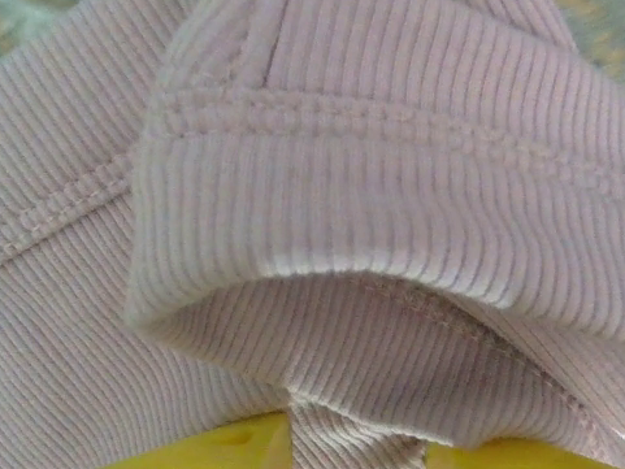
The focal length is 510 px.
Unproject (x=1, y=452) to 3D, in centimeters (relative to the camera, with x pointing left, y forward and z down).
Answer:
(5.6, 9.5, 4.0)

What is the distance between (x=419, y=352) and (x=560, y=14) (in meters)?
0.05

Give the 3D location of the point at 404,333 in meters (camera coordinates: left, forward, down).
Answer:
(-0.014, 0.076, 0.015)

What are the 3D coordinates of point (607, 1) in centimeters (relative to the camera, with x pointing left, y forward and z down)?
(-4.4, 7.3, -3.5)

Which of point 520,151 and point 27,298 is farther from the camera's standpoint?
point 27,298

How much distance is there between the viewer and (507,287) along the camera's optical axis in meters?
0.06

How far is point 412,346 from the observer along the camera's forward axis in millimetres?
76

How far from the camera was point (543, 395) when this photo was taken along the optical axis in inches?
2.90

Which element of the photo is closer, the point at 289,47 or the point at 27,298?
the point at 289,47

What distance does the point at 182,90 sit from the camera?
6.0 cm

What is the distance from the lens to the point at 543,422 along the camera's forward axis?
7.3 centimetres

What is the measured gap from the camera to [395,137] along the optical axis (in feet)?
0.19

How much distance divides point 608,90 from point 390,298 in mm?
42

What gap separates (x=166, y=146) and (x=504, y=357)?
2.22 inches

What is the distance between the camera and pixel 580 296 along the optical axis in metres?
0.06

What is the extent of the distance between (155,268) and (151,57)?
36 mm

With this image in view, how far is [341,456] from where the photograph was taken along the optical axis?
3.41 inches

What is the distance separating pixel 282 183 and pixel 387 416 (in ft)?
0.14

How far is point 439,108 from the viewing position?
2.37 inches

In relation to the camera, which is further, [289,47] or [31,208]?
[31,208]

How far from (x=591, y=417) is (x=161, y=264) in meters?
0.07
